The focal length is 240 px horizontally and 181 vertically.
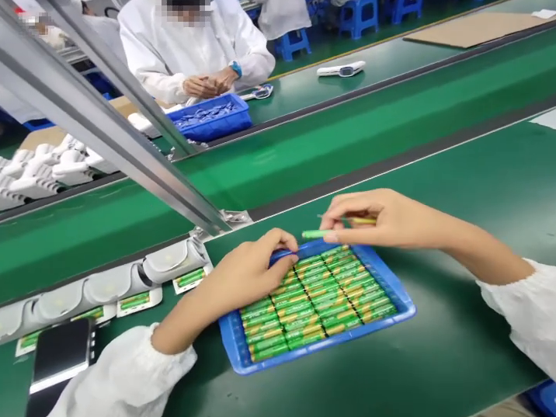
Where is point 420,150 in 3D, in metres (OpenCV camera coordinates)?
(0.293, -0.159, 0.494)

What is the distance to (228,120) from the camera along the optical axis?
633mm

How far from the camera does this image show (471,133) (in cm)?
49.5

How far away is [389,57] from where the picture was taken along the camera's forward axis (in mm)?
785

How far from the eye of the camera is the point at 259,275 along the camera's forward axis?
28.2cm

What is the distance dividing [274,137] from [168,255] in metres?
0.445

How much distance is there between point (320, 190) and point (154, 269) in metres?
0.333

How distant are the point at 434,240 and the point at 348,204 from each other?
9.2 centimetres

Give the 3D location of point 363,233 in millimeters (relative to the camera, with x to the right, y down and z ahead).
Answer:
(86, 33, 255)

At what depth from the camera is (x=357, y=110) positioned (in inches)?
24.24

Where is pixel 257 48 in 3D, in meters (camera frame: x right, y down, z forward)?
(-0.077, -0.795, 0.836)

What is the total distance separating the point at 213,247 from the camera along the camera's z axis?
1.513 ft

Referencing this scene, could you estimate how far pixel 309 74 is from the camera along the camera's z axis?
2.783 feet

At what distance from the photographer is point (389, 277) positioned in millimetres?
286

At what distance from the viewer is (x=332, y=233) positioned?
266 mm
